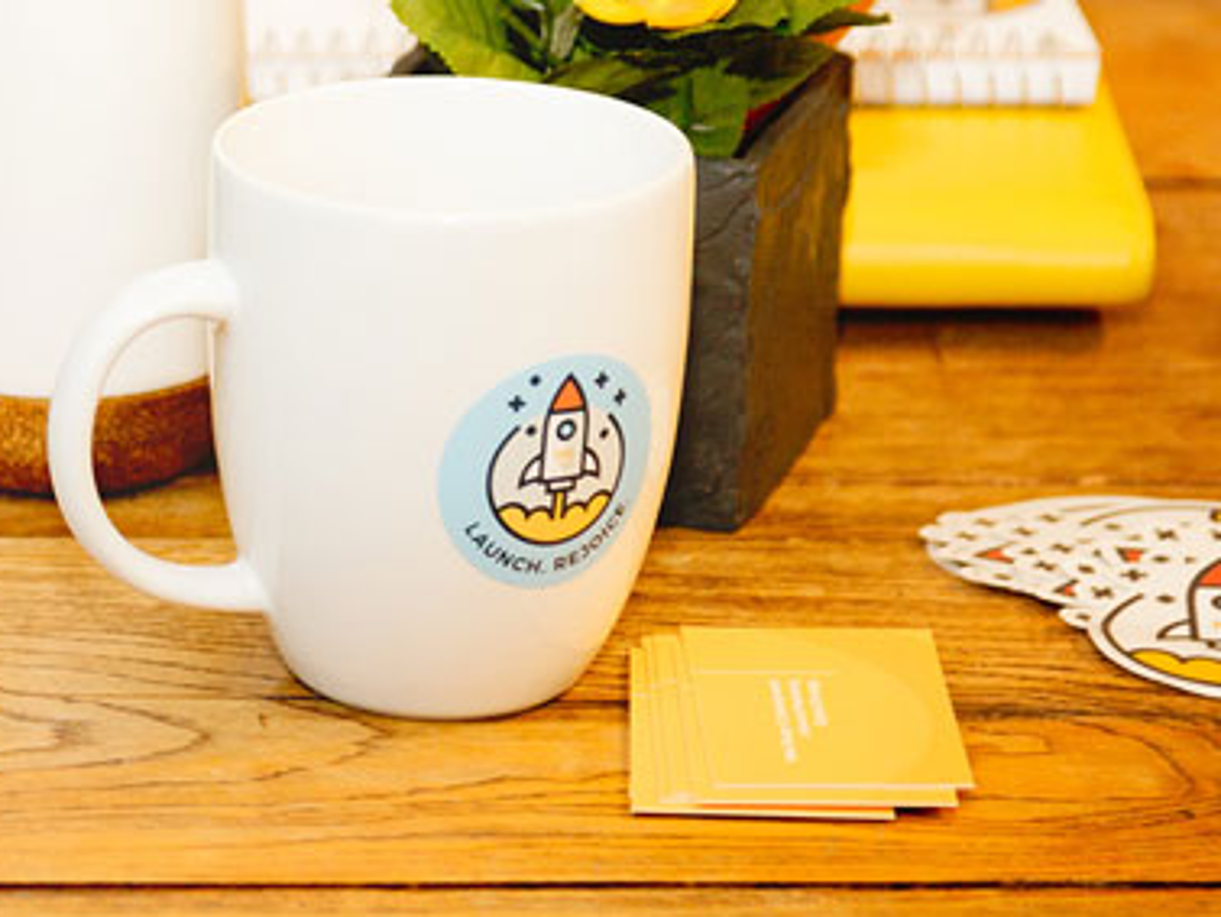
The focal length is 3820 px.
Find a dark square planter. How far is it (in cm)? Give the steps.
Location: (762, 309)
Opposite edges: (717, 529), (837, 53)
Span in the image = √((837 - 717)² + (529 - 53)²) = 491 px
True span ≈ 10.0 cm
Depth = focal length × true span / span in the image = 3820 × 10.0 / 491 = 77.8 cm
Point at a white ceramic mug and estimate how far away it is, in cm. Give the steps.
Location: (419, 383)
Opposite edges: (335, 695), (503, 85)
Span in the image = √((503 - 335)² + (695 - 85)²) = 633 px
True span ≈ 11.5 cm
Depth = focal length × true span / span in the image = 3820 × 11.5 / 633 = 69.4 cm
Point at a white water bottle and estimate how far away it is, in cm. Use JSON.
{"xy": [56, 1], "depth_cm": 75.6}
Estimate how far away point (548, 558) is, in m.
0.702
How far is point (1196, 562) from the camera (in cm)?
76.5
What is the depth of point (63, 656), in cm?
74.8
